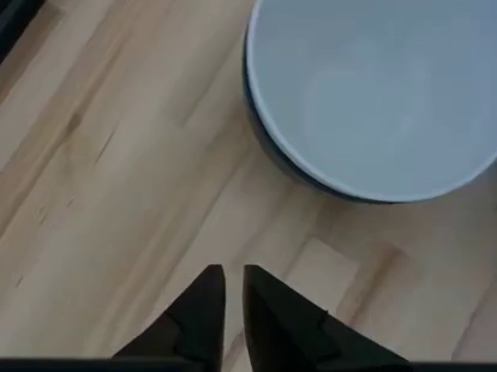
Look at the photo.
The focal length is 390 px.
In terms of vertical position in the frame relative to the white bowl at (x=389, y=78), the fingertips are further down.
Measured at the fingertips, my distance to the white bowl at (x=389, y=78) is 19 cm.
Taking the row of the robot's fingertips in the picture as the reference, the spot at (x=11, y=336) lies below it.
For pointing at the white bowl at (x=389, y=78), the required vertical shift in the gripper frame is up.
